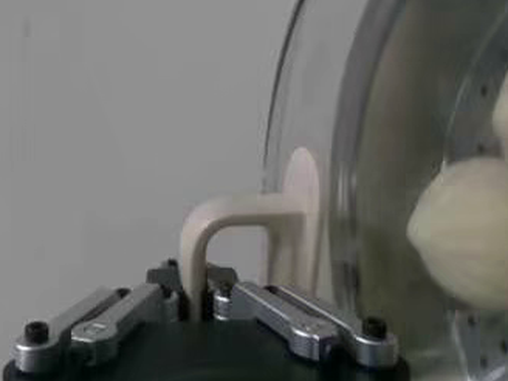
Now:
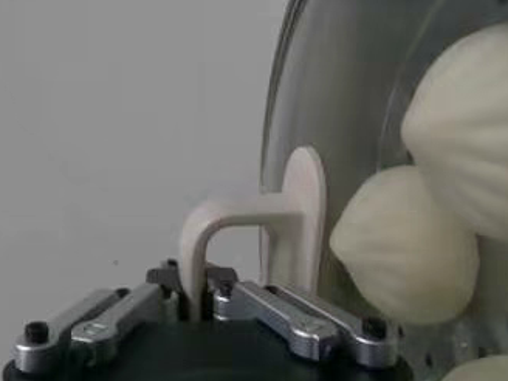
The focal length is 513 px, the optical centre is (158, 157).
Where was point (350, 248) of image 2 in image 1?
[429, 236]
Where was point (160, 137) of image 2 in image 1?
[217, 137]
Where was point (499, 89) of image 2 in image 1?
out of view
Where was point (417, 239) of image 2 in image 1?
[498, 225]
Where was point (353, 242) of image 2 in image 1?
[432, 230]
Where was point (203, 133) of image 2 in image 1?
[259, 134]
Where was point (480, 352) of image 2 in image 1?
out of view
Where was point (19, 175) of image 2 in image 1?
[82, 175]
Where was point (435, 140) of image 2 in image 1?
out of view
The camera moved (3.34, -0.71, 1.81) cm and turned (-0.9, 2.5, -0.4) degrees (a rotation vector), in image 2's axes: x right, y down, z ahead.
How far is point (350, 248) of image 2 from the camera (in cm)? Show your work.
Same point in image 1: (429, 236)
Lens distortion: small
With the camera's turn undone = (429, 236) rotated by (0.9, -2.5, 0.4) degrees = (400, 228)
Shift in x = 400 - 350 = 50 px
Pixels from centre = 400 - 158 = 242 px
Depth = (focal length · move right - pixels from centre · move ahead) / shift = (513 · 3.34 - 242 · 1.81) / 50 = (1713.42 - 438.02) / 50 = 1275.4 / 50 = 25.5 cm
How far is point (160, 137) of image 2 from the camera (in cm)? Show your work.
Same point in image 1: (217, 137)
Lens distortion: small
With the camera's turn undone = (217, 137) rotated by (0.9, -2.5, 0.4) degrees = (195, 129)
Shift in x = 195 - 160 = 35 px
Pixels from centre = 195 - 158 = 37 px
Depth = (focal length · move right - pixels from centre · move ahead) / shift = (513 · 3.34 - 37 · 1.81) / 35 = (1713.42 - 66.97) / 35 = 1646.45 / 35 = 47.0 cm
